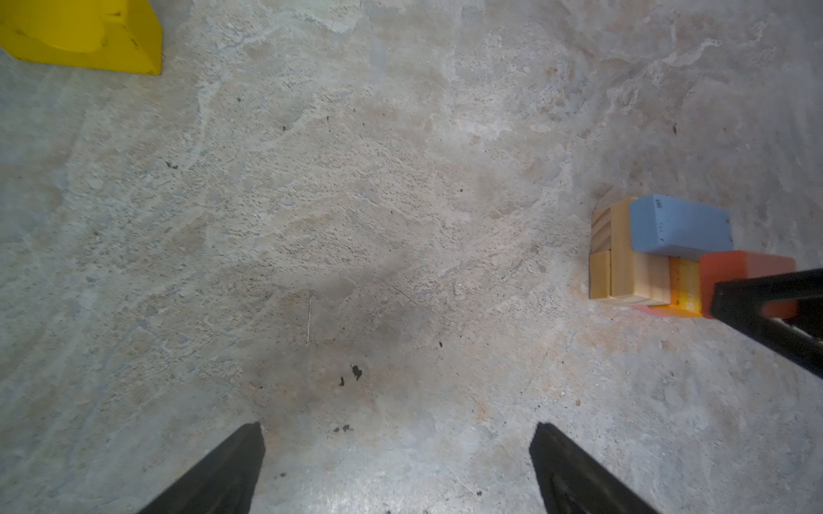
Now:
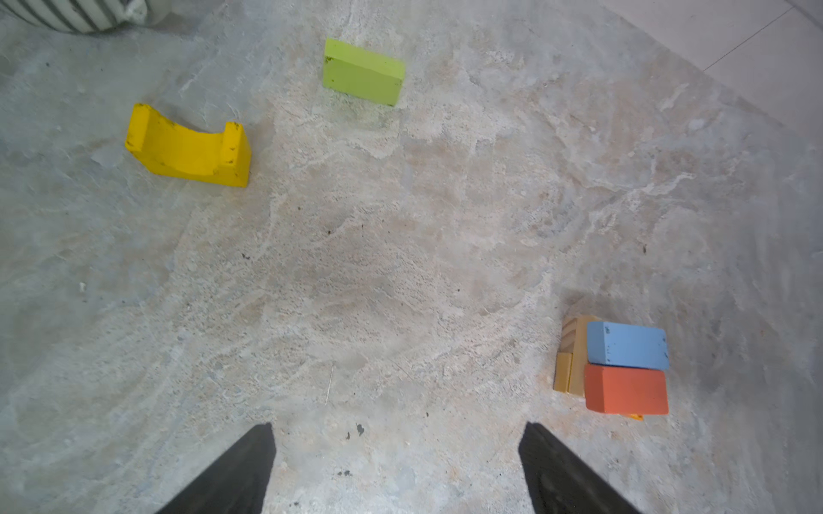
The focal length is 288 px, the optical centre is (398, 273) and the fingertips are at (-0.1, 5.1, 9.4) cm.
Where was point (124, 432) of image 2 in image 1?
[22, 412]
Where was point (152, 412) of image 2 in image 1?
[61, 381]
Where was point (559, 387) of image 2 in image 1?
[597, 293]
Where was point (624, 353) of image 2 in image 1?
[681, 234]
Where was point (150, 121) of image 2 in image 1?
out of view
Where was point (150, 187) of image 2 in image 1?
[18, 80]
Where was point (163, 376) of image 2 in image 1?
[73, 332]
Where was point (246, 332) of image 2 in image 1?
[185, 264]
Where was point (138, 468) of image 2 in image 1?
[51, 458]
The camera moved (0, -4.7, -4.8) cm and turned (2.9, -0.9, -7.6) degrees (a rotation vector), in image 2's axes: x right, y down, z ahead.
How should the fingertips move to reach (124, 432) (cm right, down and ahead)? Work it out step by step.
Same point in image 1: (22, 412)
Lens distortion: small
Without the rotation = (22, 412) rotated by (-2.9, 0.9, 7.6) degrees = (10, 376)
Shift in x = 10 - 124 = -114 px
Pixels from centre = 10 - 398 = -388 px
Depth = (focal length * move right - pixels from centre * move ahead) / shift = (288 * 0 - (-388) * (-4.8)) / (-114) = (0 - 1862.4) / (-114) = -1862.4 / (-114) = 16.3 cm
Right of the camera ~ -15.6 cm
Down from the camera ~ 8.4 cm
Offset = (right, down, depth) - fingertips = (-15.6, 8.4, 16.3) - (-0.1, 5.1, 9.4) = (-15.5, 3.3, 6.9) cm
Between the fingers? no
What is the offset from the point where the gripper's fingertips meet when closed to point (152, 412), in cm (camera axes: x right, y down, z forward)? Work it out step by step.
Same point in image 1: (61, 381)
Lens distortion: small
Without the rotation = (61, 381) rotated by (-2.9, 0.9, 7.6) degrees = (54, 350)
Shift in x = 54 - 152 = -98 px
Pixels from centre = 54 - 398 = -344 px
Depth = (focal length * move right - pixels from centre * move ahead) / shift = (288 * 0 - (-344) * (-4.8)) / (-98) = (0 - 1651.2) / (-98) = -1651.2 / (-98) = 16.8 cm
Right of the camera ~ -14.3 cm
Down from the camera ~ 7.5 cm
Offset = (right, down, depth) - fingertips = (-14.3, 7.5, 16.8) - (-0.1, 5.1, 9.4) = (-14.2, 2.4, 7.4) cm
Between the fingers? no
